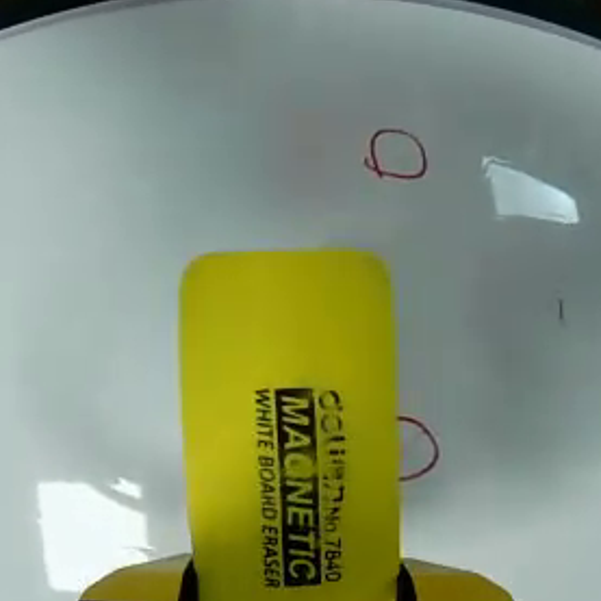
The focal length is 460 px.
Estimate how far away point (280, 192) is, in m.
0.218
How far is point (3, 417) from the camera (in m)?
0.200
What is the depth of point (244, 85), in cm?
22.5
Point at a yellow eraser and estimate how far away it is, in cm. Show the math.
Location: (289, 350)
Edge pixels: (187, 476), (397, 466)
Span in pixels = √((397 - 187)² + (476 - 466)²) = 210 px
Physical span ≈ 4.4 cm
Depth = focal length × physical span / span in pixels = 460 × 4.4 / 210 = 9.6 cm
